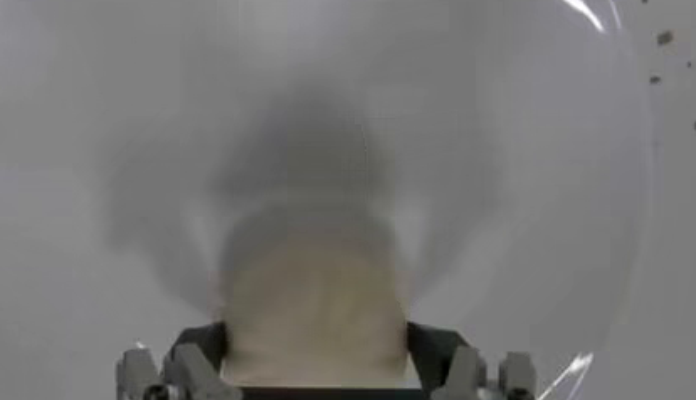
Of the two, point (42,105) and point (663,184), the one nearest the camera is point (42,105).
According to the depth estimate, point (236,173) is 230mm from the camera.
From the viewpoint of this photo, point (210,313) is 227mm away.
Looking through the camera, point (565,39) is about 248mm away.
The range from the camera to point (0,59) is 198mm.
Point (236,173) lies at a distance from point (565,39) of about 154mm.
